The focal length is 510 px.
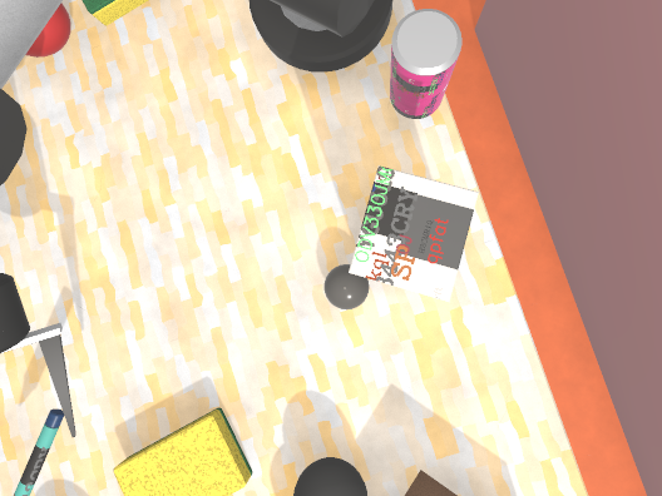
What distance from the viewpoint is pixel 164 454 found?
0.501 metres

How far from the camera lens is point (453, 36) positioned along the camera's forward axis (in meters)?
0.374

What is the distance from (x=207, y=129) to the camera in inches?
20.92

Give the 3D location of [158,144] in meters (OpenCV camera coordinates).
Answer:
(-0.183, -0.110, 0.537)

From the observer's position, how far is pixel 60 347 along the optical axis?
1.448 ft

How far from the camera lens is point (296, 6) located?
405mm

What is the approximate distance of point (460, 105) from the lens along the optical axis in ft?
4.389

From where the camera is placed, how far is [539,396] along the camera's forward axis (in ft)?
1.623

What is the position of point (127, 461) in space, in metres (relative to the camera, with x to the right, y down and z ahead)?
(-0.193, 0.201, 0.506)

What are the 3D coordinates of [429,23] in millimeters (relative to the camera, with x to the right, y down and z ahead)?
(74, -171, 376)

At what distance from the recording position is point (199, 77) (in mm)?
533

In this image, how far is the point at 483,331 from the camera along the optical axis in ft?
1.643

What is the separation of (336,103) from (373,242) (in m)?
0.244
